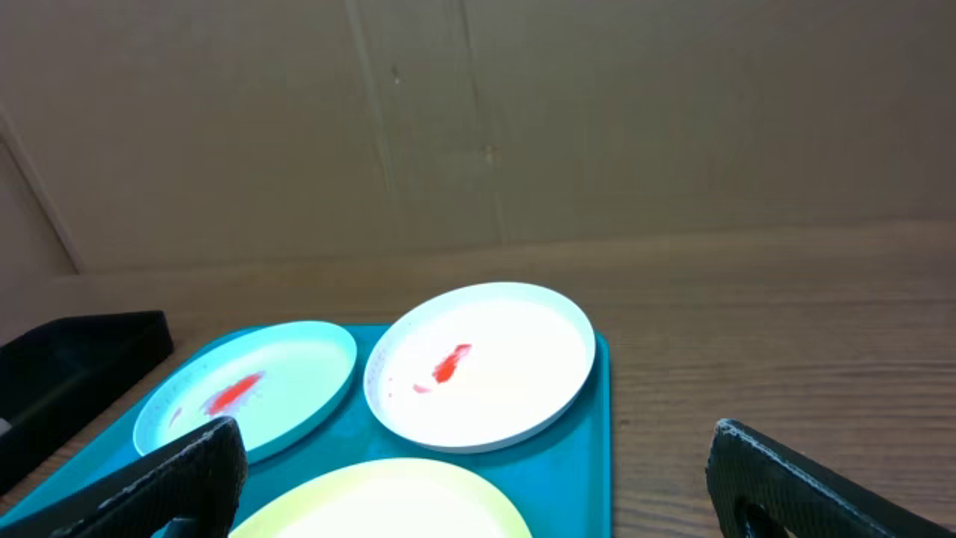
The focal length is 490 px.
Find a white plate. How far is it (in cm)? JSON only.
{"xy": [486, 368], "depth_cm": 40.0}
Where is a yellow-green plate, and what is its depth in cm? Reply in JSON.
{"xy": [389, 501], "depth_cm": 29.8}
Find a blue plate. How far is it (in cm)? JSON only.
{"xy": [254, 392], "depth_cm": 44.1}
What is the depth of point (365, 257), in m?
0.715
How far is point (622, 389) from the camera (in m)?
0.366
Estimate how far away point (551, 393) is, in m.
0.359
